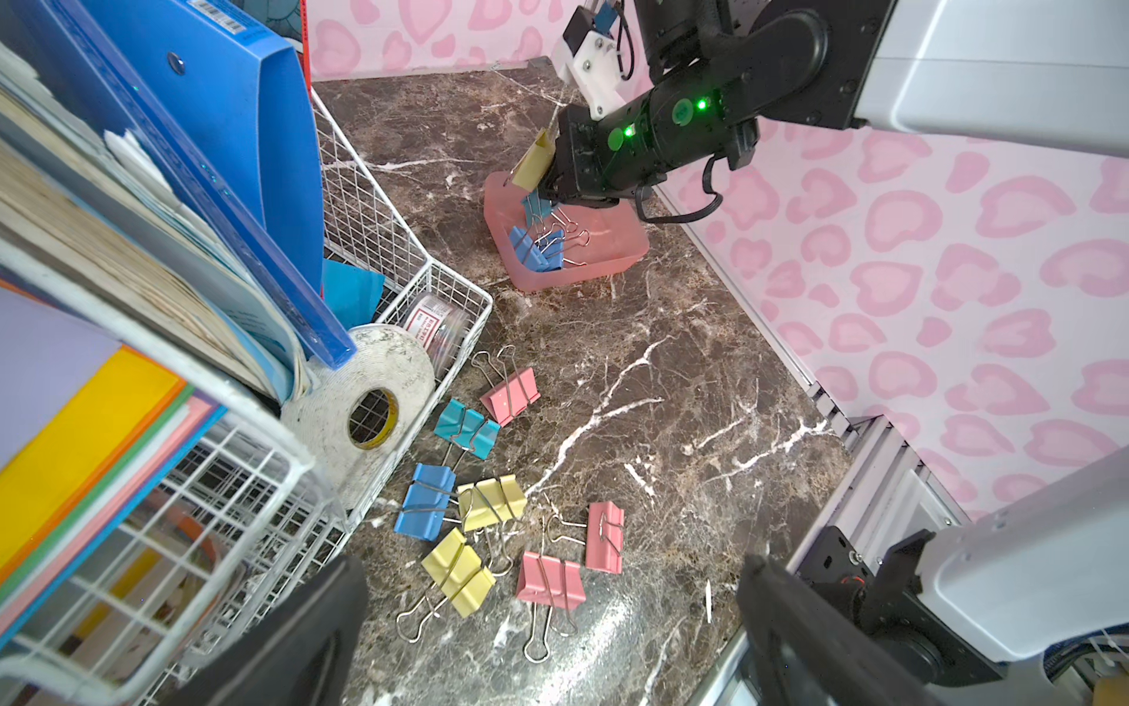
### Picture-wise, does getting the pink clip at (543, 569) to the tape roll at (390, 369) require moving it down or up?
up

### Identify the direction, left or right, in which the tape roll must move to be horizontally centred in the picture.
right

